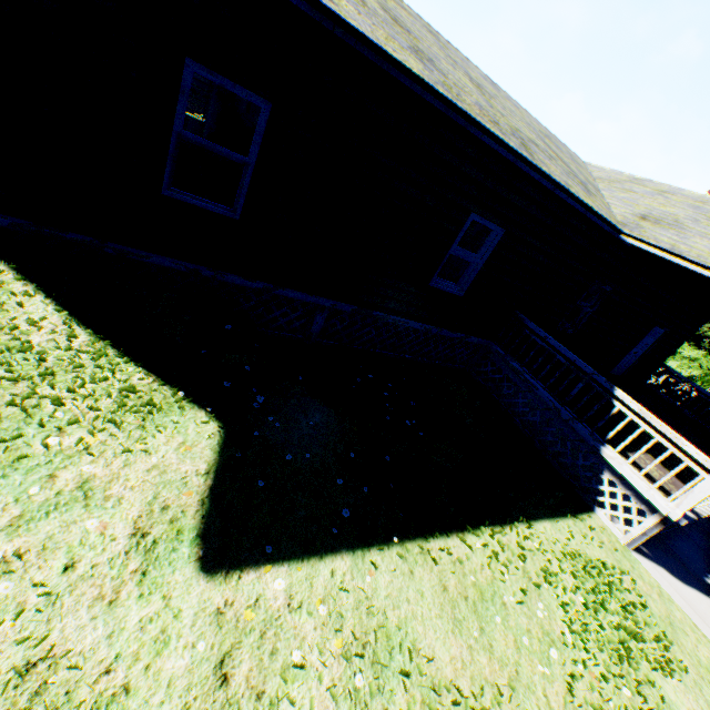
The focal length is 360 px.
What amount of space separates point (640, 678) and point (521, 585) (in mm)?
1620

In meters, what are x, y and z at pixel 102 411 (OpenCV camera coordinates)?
(-2.63, 0.58, 3.70)

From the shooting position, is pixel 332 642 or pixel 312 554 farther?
pixel 312 554

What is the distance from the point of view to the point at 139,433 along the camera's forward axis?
12.3ft

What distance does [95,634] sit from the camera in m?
2.54

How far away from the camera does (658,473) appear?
734cm

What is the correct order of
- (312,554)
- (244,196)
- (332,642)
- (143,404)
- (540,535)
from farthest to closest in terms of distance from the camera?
(540,535)
(244,196)
(143,404)
(312,554)
(332,642)

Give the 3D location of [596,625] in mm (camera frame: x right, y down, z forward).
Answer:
(3194, 3576, 4699)

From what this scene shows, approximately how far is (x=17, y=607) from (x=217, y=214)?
472cm

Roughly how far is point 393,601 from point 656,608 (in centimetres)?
480

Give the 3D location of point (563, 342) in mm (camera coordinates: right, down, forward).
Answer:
(6313, -387, 10773)

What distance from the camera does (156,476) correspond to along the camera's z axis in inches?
138

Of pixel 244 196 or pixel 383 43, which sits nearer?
pixel 383 43

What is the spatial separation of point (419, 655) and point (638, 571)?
4986 mm

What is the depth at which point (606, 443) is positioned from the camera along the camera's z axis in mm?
7398

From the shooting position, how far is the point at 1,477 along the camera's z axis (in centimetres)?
292

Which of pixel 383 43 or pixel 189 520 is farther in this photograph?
pixel 383 43

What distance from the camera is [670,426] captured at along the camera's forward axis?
10969 mm

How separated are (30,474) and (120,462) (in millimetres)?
644

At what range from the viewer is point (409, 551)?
14.0 feet

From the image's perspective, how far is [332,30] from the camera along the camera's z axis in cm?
345

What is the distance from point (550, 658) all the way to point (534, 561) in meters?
1.22

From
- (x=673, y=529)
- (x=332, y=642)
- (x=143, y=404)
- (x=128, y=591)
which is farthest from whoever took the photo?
(x=673, y=529)
